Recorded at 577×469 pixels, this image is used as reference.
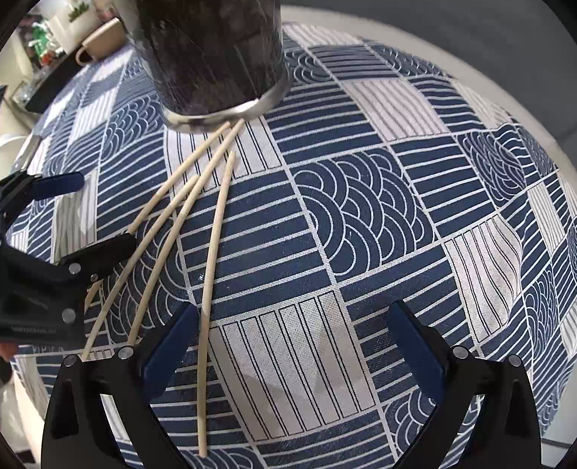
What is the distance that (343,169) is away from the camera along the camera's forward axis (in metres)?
0.136

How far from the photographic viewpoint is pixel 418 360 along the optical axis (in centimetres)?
7.1

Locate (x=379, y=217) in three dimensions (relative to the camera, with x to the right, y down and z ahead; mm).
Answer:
(53, -10, 127)

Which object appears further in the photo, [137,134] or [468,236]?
[137,134]

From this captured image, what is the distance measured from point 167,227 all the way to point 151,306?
0.161 ft

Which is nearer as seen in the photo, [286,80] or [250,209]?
[250,209]

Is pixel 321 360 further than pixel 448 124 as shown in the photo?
No

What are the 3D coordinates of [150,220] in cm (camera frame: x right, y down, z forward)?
(-8.9, -0.9, 13.0)

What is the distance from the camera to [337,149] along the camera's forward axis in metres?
0.141

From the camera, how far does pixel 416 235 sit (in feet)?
0.402

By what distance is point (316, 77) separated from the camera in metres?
0.167

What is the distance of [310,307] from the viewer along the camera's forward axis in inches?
4.45

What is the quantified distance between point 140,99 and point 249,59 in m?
0.145

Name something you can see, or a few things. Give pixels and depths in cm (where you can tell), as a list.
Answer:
- beige mug [101, 42]
- holder [212, 50]: 9.5 cm

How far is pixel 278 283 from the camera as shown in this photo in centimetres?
11.7

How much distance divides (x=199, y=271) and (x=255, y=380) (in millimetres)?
66

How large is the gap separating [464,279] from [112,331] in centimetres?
22.8

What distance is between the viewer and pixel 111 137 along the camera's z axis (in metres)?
0.158
